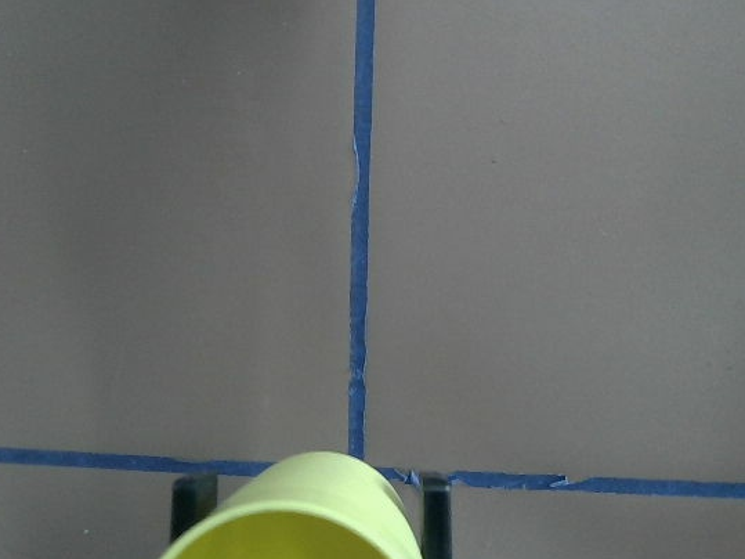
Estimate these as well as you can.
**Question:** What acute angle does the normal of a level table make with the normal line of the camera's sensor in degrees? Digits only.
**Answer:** 7

